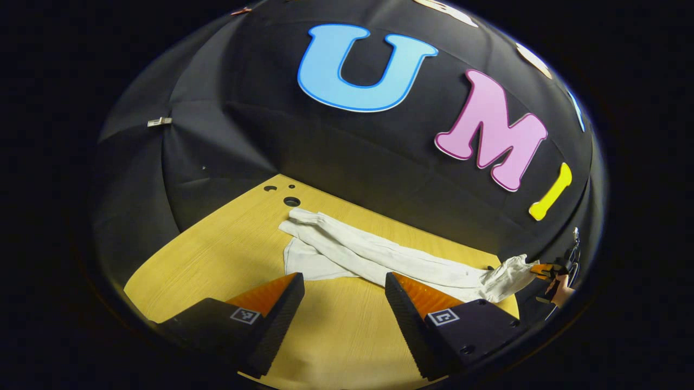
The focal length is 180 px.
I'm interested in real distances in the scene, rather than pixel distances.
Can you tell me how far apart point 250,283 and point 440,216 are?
23.59 inches

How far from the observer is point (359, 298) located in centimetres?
31.2

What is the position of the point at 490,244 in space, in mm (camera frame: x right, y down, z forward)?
(653, 237, 563)

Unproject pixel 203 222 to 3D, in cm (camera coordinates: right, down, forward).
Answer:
(-36.9, 7.0, 33.0)

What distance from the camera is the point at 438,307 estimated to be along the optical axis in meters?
0.08

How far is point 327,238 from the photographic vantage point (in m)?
0.43

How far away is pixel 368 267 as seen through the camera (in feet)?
1.25

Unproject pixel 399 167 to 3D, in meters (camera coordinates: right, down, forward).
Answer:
(0.149, -0.100, 0.465)

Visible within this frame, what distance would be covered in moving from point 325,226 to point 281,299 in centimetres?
35.1

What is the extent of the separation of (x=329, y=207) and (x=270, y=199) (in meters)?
0.20

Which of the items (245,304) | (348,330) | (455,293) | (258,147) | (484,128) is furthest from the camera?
(258,147)

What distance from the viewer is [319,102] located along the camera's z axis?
384mm

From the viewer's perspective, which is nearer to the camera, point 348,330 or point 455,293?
point 348,330

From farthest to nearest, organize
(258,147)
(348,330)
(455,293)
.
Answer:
(258,147)
(455,293)
(348,330)

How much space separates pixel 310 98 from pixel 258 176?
414mm

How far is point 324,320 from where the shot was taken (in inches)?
9.61

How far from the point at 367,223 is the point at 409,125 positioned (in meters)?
0.36

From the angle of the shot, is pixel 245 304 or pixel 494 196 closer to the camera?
pixel 245 304

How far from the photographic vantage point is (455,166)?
0.41 metres

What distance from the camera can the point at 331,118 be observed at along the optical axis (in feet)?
1.36

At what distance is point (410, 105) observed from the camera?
1.120 ft

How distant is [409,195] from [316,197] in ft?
1.03

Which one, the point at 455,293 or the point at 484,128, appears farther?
the point at 455,293
